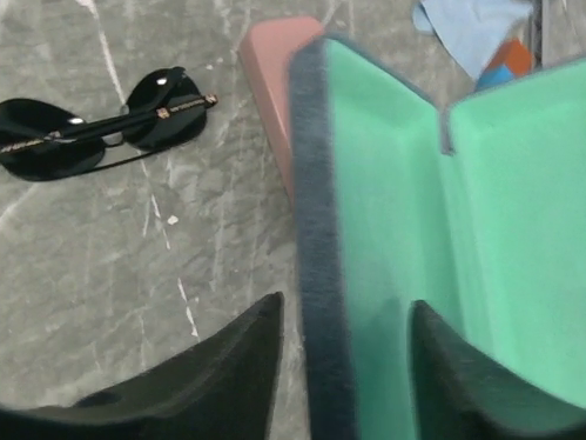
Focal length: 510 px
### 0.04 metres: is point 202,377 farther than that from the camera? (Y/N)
Y.

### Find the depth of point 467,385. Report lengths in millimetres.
Roughly 79 millimetres from the viewpoint.

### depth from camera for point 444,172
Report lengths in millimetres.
Estimated at 175 millimetres.

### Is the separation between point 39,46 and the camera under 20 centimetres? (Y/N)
N.

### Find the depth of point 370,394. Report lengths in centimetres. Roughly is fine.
I'd say 13 centimetres.

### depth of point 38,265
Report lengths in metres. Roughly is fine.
Looks like 0.35 metres.

